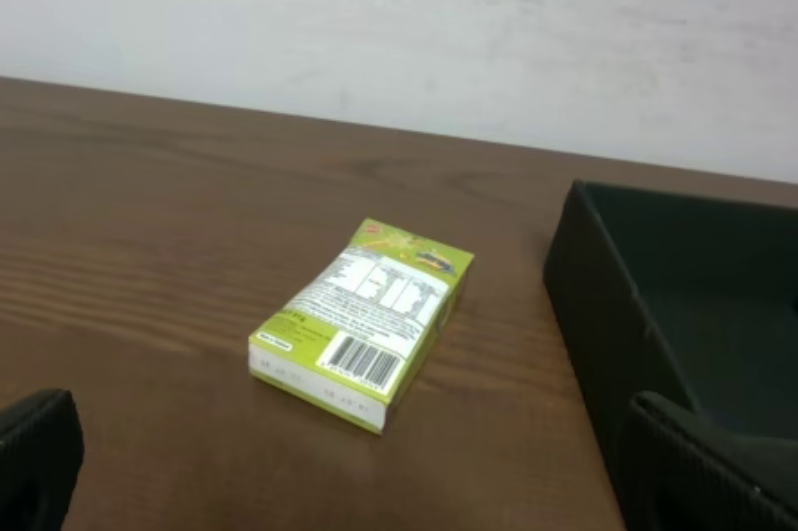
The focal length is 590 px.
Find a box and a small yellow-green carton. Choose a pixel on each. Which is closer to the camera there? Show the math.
Box: pixel (734, 305), depth ≈ 40.5 cm
Small yellow-green carton: pixel (337, 350), depth ≈ 29.1 cm
Comparison: 29.1 < 40.5
Answer: small yellow-green carton
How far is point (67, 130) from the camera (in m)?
0.542
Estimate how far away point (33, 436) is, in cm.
8.2
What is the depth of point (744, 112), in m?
0.572
